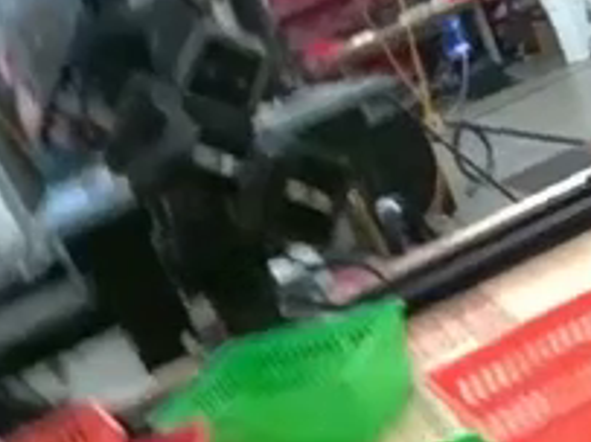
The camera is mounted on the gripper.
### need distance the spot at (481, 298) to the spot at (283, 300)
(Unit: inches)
~6.7 inches

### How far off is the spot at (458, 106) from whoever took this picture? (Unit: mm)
~3914 millimeters

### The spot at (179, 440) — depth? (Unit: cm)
~63.1 centimeters

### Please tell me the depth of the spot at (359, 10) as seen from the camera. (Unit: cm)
~379.9 centimeters

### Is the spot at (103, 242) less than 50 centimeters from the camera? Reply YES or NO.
NO

